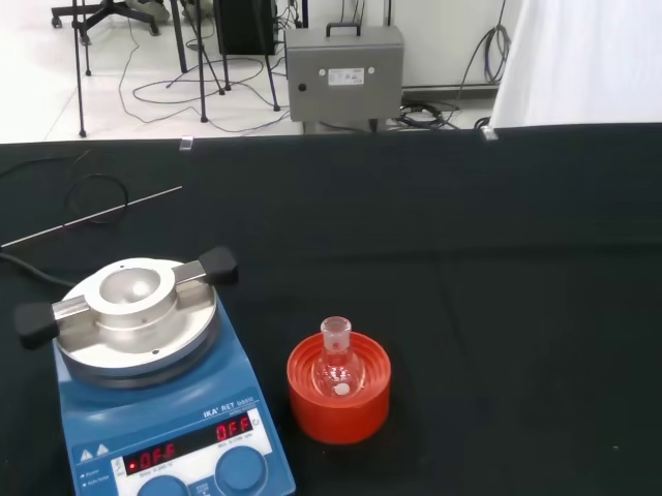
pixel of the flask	x=336, y=363
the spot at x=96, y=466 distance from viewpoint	19.4 inches.
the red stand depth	21.6 inches.
